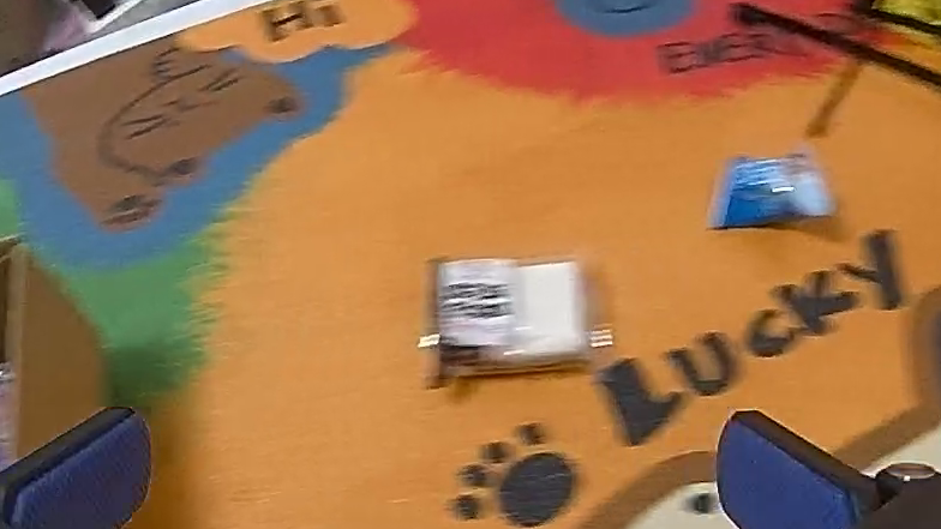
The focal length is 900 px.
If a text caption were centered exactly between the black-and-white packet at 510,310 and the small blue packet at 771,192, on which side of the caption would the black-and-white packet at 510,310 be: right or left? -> left
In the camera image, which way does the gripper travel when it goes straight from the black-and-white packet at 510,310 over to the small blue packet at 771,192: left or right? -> right
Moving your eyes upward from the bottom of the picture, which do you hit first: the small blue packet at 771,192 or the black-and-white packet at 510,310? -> the black-and-white packet
